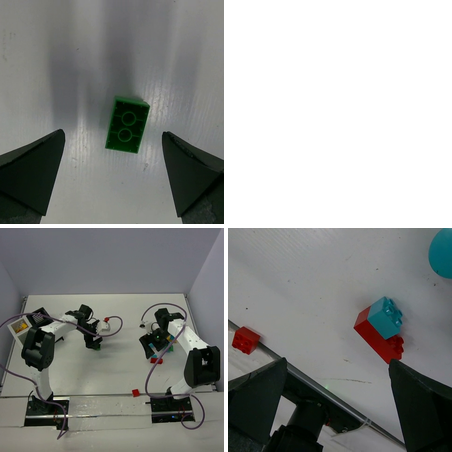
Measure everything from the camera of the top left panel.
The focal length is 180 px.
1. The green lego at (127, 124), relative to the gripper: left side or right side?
The answer is right.
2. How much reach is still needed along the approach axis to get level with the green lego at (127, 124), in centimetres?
About 1.6 cm.
